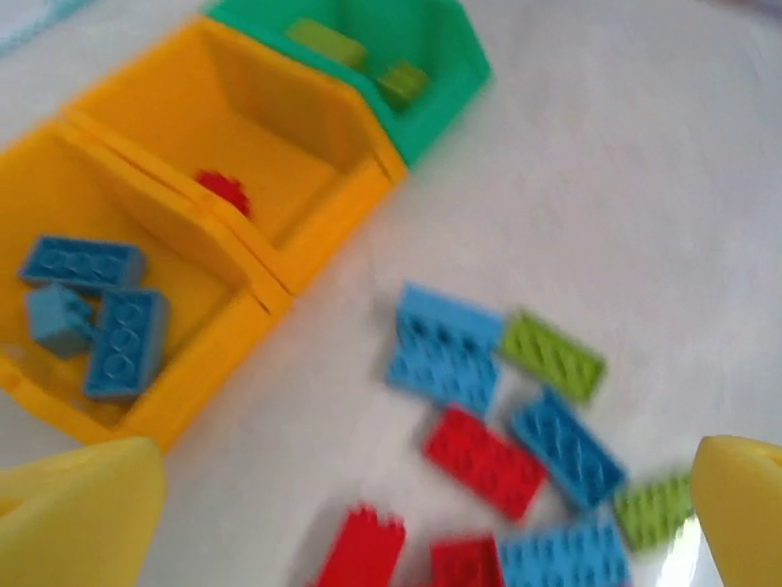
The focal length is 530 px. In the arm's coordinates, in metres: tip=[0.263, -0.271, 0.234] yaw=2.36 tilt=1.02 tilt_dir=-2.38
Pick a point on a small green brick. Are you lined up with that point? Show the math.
Small green brick: at (557, 358)
Where the gripper would land if lowered straight down: (411, 553)
Offset right in the image ≈ 0.089 m
Offset up in the image ≈ 0.104 m
Image right, in the arm's axes = (cos(yaw), sin(yaw)) = (cos(2.36), sin(2.36)) = (-0.710, 0.704)
Image up, in the arm's axes = (-sin(yaw), cos(yaw)) = (-0.704, -0.710)
Move = offset right * image right + offset up * image up = 0.089 * (-0.710, 0.704) + 0.104 * (-0.704, -0.710) = (-0.136, -0.011) m
Goal = tip + move = (0.263, -0.271) + (-0.136, -0.011) = (0.127, -0.282) m
Length of the move = sqrt((-0.136)^2 + (-0.011)^2) = 0.136 m
Lined up (within 0.02 m)? 0.136 >= 0.02, so no
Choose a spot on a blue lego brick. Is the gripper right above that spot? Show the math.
Blue lego brick: at (90, 267)
Where the gripper would land if lowered straight down: (411, 553)
Offset right in the image ≈ -0.197 m
Offset up in the image ≈ 0.153 m
Image right, in the arm's axes = (cos(yaw), sin(yaw)) = (cos(2.36), sin(2.36)) = (-0.710, 0.704)
Image up, in the arm's axes = (-sin(yaw), cos(yaw)) = (-0.704, -0.710)
Move = offset right * image right + offset up * image up = -0.197 * (-0.710, 0.704) + 0.153 * (-0.704, -0.710) = (0.032, -0.247) m
Goal = tip + move = (0.263, -0.271) + (0.032, -0.247) = (0.295, -0.518) m
Length of the move = sqrt(0.032^2 + (-0.247)^2) = 0.249 m
Lined up (within 0.02 m)? 0.249 >= 0.02, so no
